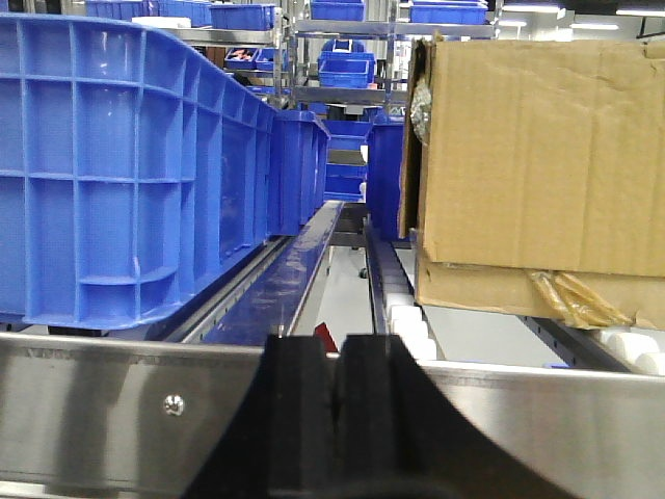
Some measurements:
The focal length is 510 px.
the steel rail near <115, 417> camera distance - 21.0 cm
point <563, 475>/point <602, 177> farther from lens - Point <602, 177>
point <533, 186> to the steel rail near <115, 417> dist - 29.7 cm
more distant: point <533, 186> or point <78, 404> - Point <533, 186>
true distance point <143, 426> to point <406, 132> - 28.0 cm
